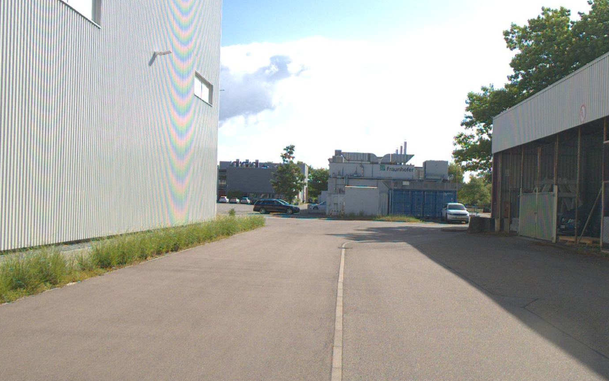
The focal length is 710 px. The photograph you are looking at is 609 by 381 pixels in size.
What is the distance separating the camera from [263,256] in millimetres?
18950

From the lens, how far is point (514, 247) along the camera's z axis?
23.5 metres

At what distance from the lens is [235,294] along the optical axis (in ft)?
37.2

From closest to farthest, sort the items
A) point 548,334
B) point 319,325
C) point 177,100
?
point 548,334, point 319,325, point 177,100

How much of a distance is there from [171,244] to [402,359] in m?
11.7

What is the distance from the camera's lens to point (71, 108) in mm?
17966

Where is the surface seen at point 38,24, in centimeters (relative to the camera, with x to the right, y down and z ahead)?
(-577, -344, 1599)

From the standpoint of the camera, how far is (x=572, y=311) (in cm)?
985

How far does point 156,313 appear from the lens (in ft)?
30.3

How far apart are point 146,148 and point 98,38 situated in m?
5.45

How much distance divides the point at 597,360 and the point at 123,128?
17.7 metres

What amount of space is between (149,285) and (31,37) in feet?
22.5

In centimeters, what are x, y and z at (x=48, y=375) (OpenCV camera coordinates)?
(-211, 146, 602)

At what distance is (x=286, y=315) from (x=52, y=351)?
3.41 metres

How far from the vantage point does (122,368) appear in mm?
6330

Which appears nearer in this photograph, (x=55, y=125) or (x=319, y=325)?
(x=319, y=325)

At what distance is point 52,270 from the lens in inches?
417

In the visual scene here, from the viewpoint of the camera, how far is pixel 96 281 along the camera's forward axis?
39.4 ft

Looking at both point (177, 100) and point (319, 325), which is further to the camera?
point (177, 100)

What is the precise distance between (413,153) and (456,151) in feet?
82.8

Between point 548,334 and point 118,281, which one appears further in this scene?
point 118,281

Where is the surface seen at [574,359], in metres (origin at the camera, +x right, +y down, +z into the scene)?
(2.64, 1.57, 6.81)

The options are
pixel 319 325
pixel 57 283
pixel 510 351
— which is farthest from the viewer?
pixel 57 283
